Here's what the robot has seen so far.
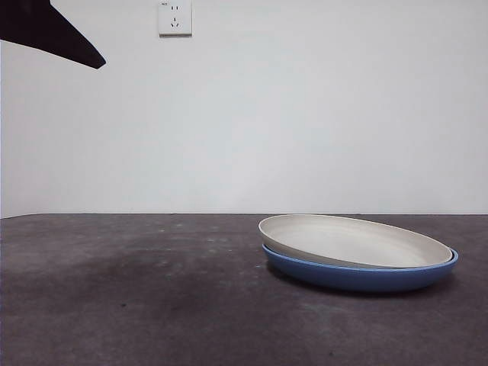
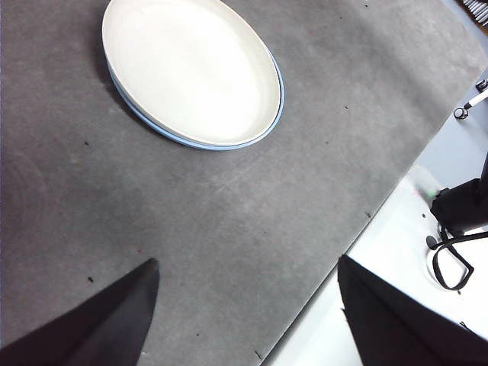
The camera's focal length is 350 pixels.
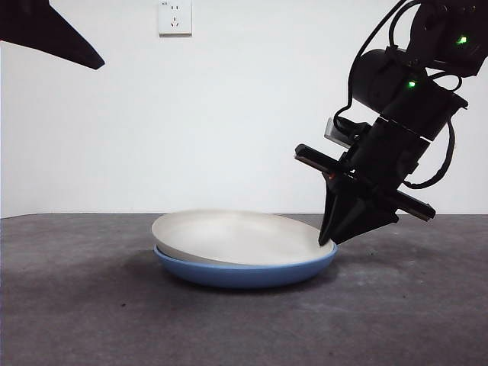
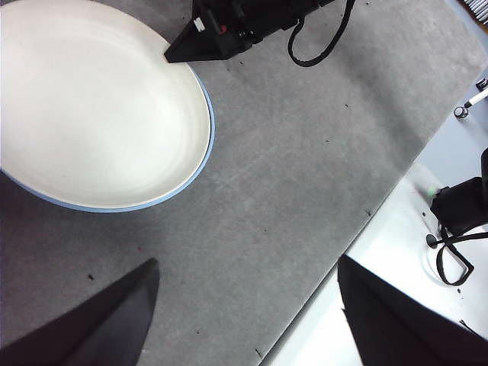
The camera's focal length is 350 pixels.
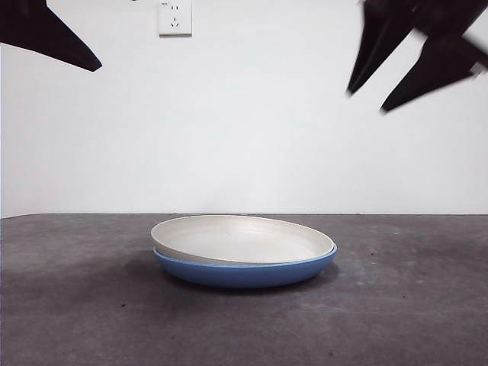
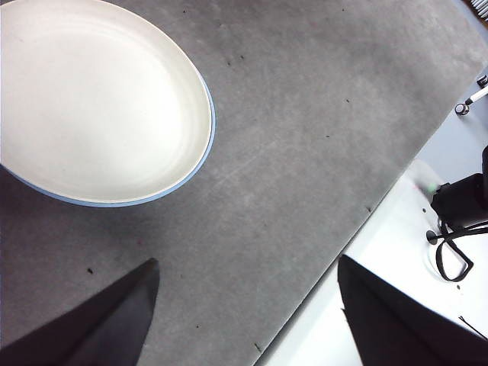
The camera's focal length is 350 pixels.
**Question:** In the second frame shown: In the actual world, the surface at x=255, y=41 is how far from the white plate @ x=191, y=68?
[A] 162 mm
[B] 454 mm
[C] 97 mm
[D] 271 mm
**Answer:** [C]

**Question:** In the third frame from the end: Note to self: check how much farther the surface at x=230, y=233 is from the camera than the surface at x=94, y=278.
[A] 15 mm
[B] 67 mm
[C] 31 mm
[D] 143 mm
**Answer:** [B]

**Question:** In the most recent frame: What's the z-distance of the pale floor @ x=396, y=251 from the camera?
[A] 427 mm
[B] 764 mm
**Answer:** [A]

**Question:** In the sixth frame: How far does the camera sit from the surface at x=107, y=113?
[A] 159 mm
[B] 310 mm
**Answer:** [B]

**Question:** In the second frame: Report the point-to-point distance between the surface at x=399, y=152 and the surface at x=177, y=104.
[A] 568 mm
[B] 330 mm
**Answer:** [B]

